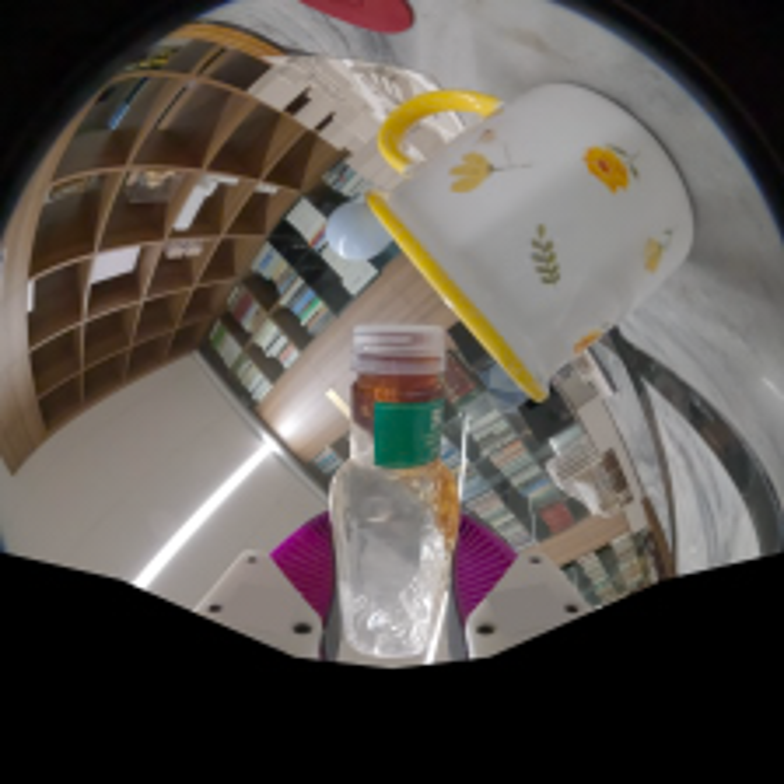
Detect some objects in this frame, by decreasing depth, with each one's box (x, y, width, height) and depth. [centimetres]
- book: [217, 332, 25, 36]; 271.7 cm
- book: [280, 343, 21, 25]; 256.5 cm
- book: [252, 322, 28, 32]; 251.8 cm
- book: [308, 308, 28, 28]; 239.2 cm
- book: [290, 287, 25, 28]; 233.9 cm
- book: [301, 298, 25, 28]; 233.7 cm
- book: [444, 350, 36, 56]; 231.2 cm
- book: [276, 266, 22, 32]; 230.5 cm
- book: [287, 200, 39, 45]; 205.8 cm

